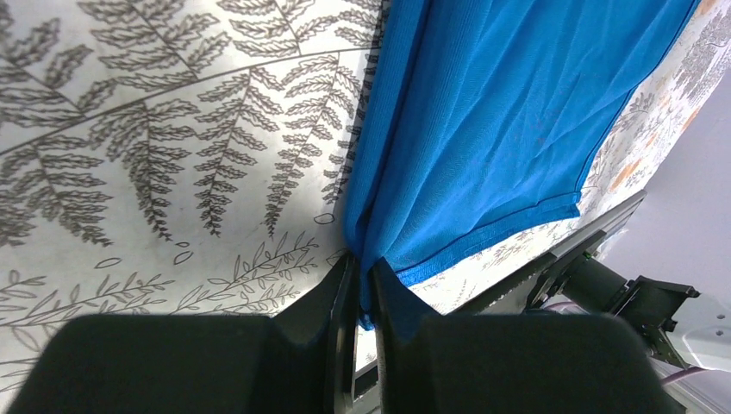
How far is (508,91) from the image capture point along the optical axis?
0.15 metres

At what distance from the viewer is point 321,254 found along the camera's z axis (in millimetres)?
137

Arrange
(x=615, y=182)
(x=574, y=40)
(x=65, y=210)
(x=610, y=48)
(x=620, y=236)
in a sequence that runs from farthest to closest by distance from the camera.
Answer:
(x=620, y=236) → (x=615, y=182) → (x=610, y=48) → (x=574, y=40) → (x=65, y=210)

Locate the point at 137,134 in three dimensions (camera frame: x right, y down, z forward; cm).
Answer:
(-4.7, -1.6, 7.5)

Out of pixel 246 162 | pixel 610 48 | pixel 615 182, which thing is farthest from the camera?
pixel 615 182

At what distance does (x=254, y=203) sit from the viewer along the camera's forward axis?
0.341 ft

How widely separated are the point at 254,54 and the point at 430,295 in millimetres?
188

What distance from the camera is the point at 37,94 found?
0.06 meters

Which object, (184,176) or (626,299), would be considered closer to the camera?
(184,176)

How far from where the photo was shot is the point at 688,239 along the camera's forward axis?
25.39 inches

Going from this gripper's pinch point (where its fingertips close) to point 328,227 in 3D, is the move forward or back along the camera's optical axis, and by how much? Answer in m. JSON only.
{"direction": "back", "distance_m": 0.018}

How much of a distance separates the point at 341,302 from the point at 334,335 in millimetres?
16

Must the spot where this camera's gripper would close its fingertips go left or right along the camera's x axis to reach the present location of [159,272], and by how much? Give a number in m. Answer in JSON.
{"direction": "left", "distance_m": 0.052}

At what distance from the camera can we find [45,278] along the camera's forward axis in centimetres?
7.8

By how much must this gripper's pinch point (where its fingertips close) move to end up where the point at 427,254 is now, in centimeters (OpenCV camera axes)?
(3.3, 0.4, 4.4)

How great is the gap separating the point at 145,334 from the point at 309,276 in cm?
10.8

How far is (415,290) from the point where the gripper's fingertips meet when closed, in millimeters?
76

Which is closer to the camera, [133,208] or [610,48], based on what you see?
[133,208]

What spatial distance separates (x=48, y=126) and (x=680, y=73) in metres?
0.46

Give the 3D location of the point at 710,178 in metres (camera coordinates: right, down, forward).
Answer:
(0.564, -0.053, 0.603)

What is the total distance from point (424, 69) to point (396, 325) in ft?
0.25

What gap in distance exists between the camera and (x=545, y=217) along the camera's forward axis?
27.6 cm

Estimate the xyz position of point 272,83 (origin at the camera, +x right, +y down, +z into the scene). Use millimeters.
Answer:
(-22, -30, 88)

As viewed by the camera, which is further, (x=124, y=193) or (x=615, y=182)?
(x=615, y=182)

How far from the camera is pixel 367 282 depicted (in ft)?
0.45

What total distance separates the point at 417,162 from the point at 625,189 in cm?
50.2

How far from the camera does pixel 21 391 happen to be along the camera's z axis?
0.100 feet
